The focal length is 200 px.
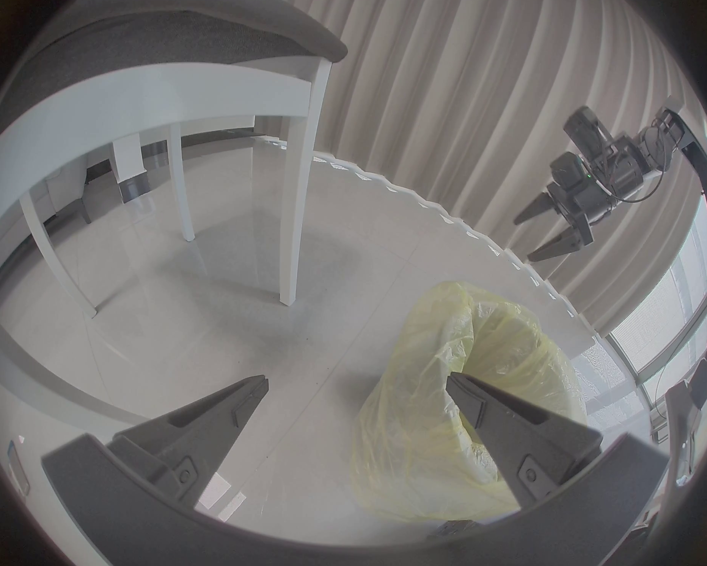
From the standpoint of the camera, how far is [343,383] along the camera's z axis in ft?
1.134

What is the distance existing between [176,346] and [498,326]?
1.819 feet

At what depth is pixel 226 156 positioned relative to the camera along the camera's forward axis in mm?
940

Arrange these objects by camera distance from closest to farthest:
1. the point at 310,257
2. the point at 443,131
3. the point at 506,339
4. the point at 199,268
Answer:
the point at 506,339, the point at 199,268, the point at 310,257, the point at 443,131

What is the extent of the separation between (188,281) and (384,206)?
2.824 feet

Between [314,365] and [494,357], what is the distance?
1.029 feet

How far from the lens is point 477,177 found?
0.908m

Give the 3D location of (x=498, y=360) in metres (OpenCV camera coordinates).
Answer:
(0.228, 0.122, 0.255)

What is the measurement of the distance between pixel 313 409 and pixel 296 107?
0.416 metres

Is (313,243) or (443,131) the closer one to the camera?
(313,243)

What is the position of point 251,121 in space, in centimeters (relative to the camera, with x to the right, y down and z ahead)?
(-89.4, -140.7, 128.0)

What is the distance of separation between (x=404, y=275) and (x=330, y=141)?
4.004ft

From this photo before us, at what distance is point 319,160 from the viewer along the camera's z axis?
4.036 feet

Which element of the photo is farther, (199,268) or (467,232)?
(467,232)

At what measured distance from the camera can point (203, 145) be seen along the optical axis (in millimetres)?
1029

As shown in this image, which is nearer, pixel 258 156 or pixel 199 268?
pixel 199 268

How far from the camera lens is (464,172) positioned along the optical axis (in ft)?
3.047

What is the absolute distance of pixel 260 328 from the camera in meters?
0.370

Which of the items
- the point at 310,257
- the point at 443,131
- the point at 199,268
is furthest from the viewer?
the point at 443,131

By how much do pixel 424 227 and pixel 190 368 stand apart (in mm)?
994

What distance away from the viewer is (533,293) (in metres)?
0.836

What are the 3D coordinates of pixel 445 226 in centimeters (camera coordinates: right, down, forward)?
(51.5, -31.3, 100.9)

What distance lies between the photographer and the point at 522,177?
2.528 ft
